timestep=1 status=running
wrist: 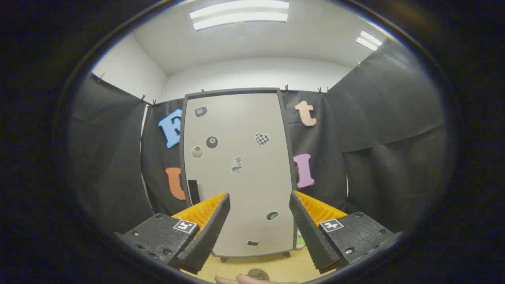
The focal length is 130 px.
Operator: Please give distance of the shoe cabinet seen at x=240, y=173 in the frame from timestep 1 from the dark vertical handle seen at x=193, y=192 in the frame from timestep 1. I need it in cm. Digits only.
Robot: 19.8
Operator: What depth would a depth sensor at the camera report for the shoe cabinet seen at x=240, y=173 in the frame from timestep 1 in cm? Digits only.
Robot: 43.5
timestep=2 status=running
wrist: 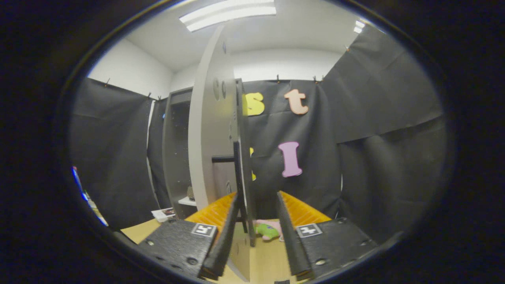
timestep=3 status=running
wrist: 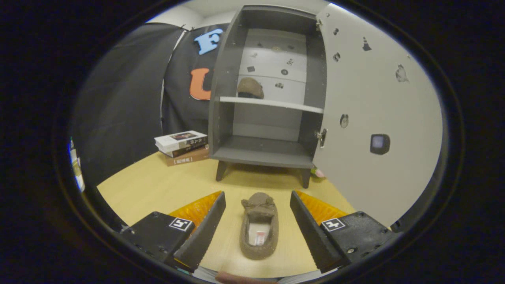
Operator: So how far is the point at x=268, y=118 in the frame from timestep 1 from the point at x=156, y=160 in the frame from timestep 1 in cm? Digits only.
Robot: 108.3
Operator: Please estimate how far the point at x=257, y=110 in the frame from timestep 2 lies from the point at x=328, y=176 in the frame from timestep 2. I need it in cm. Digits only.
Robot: 80.2
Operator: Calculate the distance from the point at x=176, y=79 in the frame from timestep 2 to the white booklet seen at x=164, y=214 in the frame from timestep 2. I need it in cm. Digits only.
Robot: 197.3
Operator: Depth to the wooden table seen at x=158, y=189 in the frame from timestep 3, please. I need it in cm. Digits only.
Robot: 32.6
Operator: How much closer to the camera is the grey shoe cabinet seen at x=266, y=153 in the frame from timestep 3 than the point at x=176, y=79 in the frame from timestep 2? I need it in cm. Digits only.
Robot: 93.8
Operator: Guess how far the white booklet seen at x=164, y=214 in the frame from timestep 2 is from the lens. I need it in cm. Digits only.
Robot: 51.5
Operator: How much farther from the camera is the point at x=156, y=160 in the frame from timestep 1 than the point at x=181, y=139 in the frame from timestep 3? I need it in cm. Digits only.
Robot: 33.8
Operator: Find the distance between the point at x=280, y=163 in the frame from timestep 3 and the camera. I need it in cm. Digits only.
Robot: 40.6
